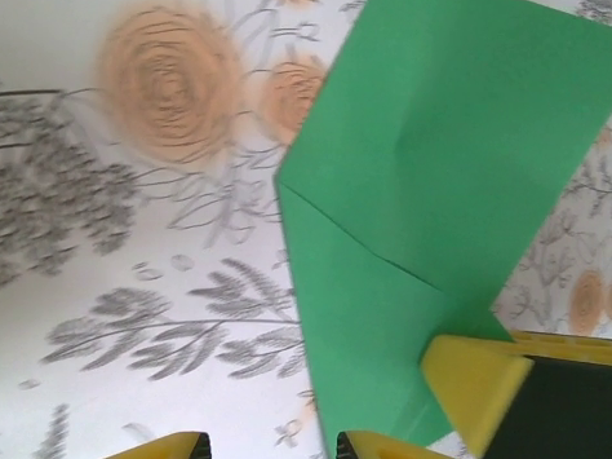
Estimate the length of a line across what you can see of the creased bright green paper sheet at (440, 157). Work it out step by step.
Actual size ≈ 15.1 cm
Endpoints: (317, 405), (520, 0)
Size in the image = √((520 − 317)² + (405 − 0)²) = 453 px
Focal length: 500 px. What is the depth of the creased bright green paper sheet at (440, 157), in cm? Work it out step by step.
Depth = focal length × actual size / size in the image = 500 × 15.1 / 453 = 16.7 cm
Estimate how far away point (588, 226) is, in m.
0.270
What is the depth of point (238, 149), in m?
0.146
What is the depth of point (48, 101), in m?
0.117
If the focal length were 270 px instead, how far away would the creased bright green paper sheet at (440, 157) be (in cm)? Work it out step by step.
Depth = focal length × actual size / size in the image = 270 × 15.1 / 453 = 9.0 cm
